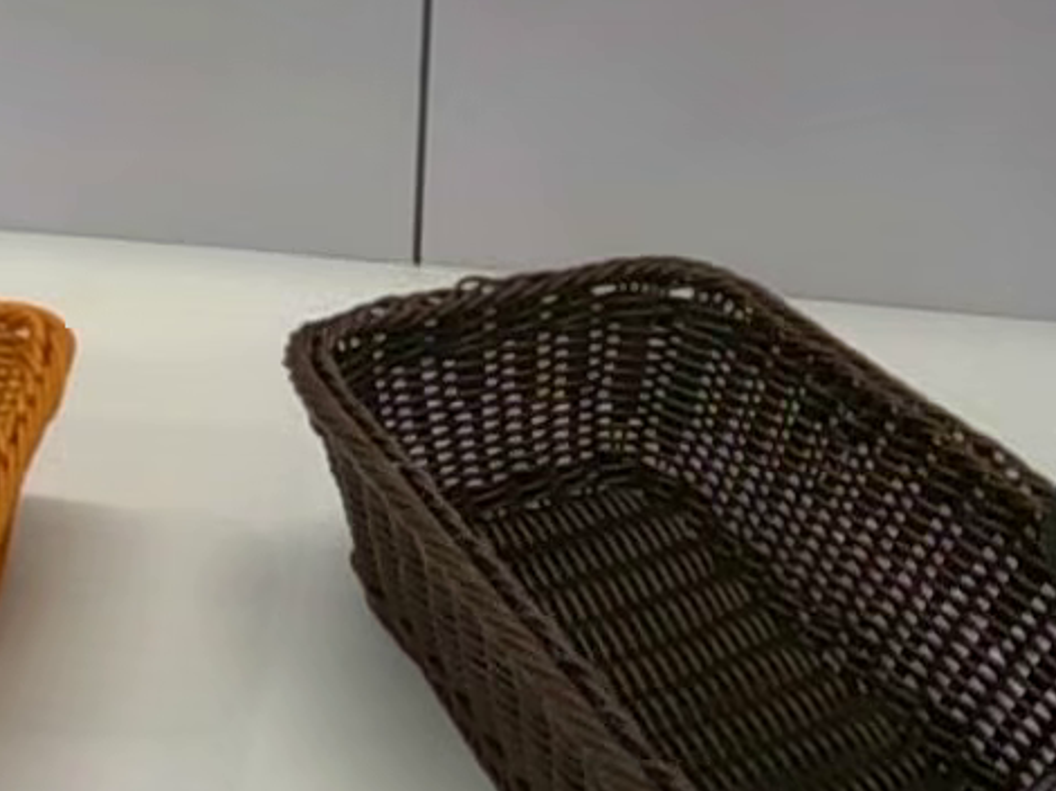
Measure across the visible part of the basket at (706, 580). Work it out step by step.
True size ≈ 19.7 cm
Opposite edges: (449, 712), (1019, 462)
Size in the image = √((1019 - 449)² + (712 - 462)²) = 622 px
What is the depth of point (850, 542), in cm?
50.2
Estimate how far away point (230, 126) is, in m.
0.71
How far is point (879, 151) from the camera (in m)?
0.66
